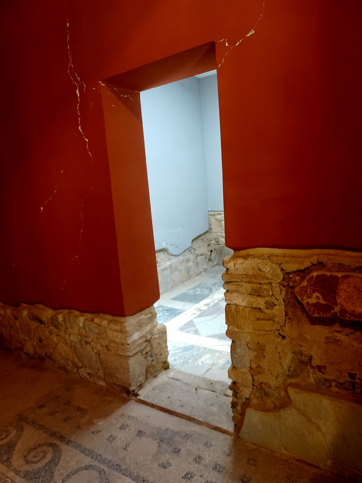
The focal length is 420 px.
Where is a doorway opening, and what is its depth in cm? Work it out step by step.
Location: (188, 220)
Edge pixels: (179, 82), (198, 375)
Size in the image = sqrt((198 - 179)^2 + (375 - 82)^2) = 294 px
Real size ≈ 200.0 cm
Distance from the camera = focal length * real size / size in the image = 420 * 200.0 / 294 = 285.7 cm
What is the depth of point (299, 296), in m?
1.136
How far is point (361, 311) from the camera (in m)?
1.071
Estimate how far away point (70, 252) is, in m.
1.553
